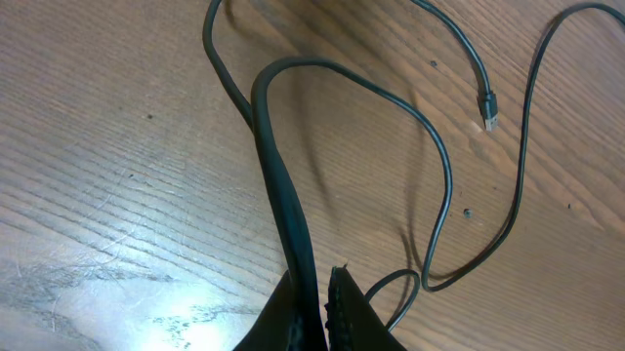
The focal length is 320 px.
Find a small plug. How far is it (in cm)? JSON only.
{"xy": [486, 102], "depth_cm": 27.5}
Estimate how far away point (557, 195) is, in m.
0.31
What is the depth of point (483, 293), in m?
0.30
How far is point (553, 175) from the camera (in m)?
0.31
